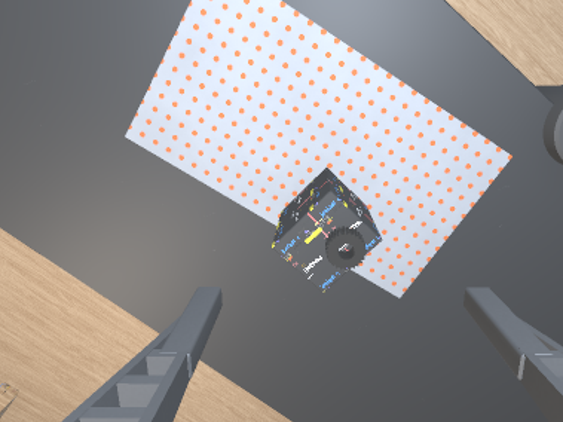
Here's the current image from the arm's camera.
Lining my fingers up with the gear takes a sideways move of 2.2 centimeters right.
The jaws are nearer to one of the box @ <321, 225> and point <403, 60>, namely the box.
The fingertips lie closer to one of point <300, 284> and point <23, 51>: point <300, 284>.
